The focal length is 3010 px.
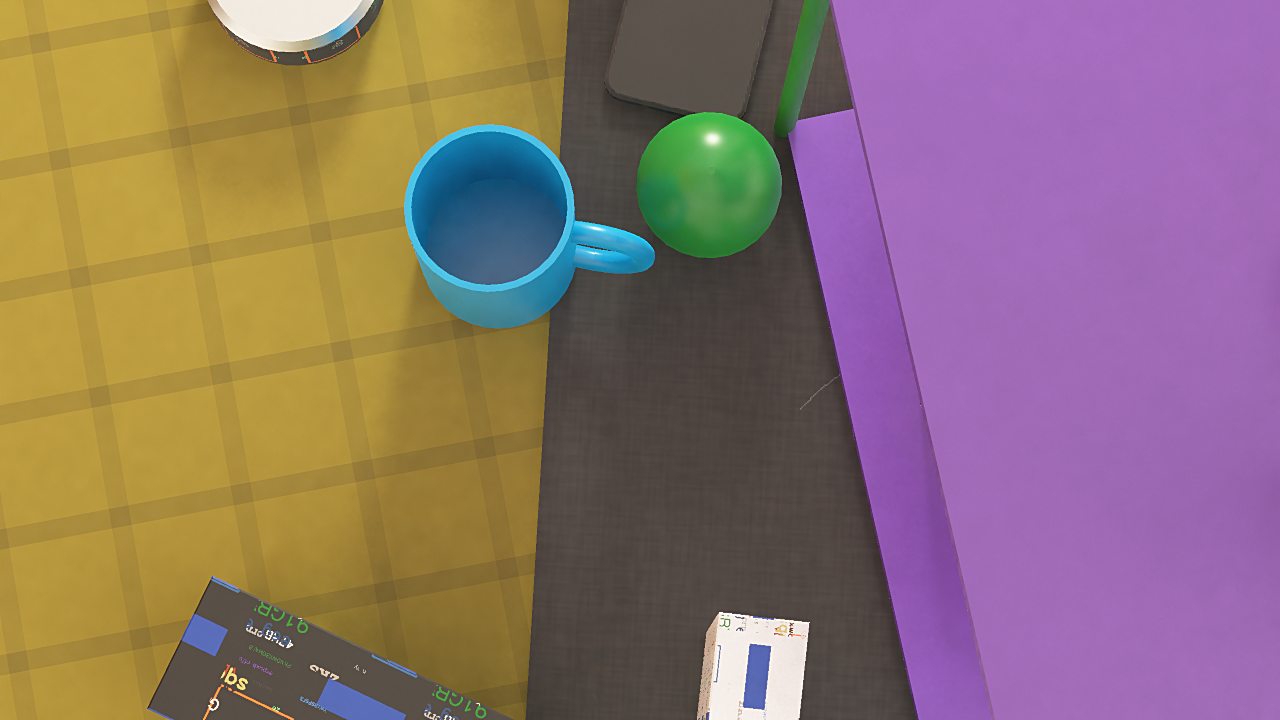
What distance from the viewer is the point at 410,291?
1406mm

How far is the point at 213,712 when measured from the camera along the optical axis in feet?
4.192

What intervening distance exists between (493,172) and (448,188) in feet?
0.075

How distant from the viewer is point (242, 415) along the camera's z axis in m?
1.397

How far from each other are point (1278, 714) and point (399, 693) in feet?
1.247

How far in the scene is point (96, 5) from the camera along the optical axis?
1423 millimetres

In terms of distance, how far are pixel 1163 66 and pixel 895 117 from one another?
103 millimetres

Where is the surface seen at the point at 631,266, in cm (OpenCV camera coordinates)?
(-0.4, -4.2, 135.9)

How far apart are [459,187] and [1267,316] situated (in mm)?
428

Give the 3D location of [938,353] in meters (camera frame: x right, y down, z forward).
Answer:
(0.111, -0.002, 1.120)

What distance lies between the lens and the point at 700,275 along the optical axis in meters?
1.405

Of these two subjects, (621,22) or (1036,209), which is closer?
(1036,209)

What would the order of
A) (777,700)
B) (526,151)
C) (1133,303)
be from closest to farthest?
1. (1133,303)
2. (777,700)
3. (526,151)

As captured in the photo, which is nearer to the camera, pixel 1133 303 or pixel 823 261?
pixel 1133 303

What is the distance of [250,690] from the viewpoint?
4.196 ft

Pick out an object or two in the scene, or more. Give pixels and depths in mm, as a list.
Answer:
- mug (505, 227): 1404 mm

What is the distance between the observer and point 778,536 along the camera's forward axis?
1389 mm

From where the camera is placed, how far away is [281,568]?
1.387 m
